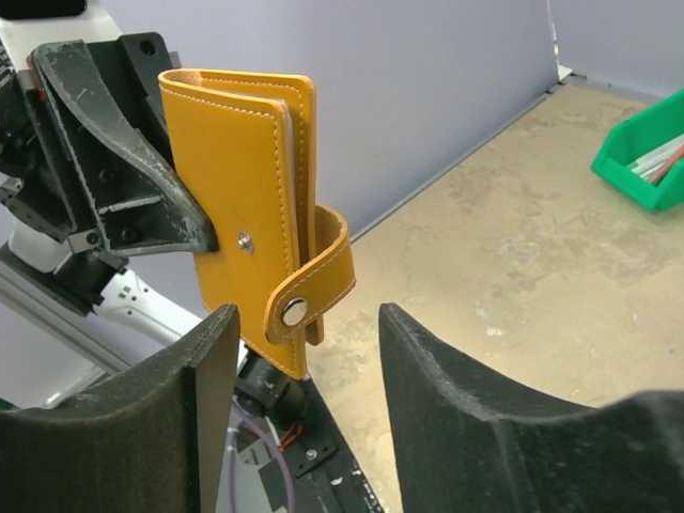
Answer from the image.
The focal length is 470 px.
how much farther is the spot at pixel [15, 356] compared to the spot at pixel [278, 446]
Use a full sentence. How much farther the spot at pixel [15, 356] is than the spot at pixel [278, 446] from the camera: 22.2 centimetres.
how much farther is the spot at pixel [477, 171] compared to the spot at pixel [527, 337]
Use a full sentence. How much farther the spot at pixel [477, 171] is than the spot at pixel [527, 337] from the camera: 24.4 centimetres.
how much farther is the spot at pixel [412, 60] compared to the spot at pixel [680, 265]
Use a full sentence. How much farther the spot at pixel [412, 60] is than the spot at pixel [680, 265] from the camera: 22.4 centimetres.
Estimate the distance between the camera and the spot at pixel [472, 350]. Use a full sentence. As far as I can tell, the spot at pixel [472, 350] is 63.1 centimetres from the camera.
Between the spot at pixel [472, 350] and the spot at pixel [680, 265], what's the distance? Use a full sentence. The distance from the spot at pixel [472, 350] to the spot at pixel [680, 265] is 26.6 centimetres.
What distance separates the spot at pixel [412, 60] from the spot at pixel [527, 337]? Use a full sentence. From the spot at pixel [412, 60] to the spot at pixel [527, 337] it is 49.8 centimetres.
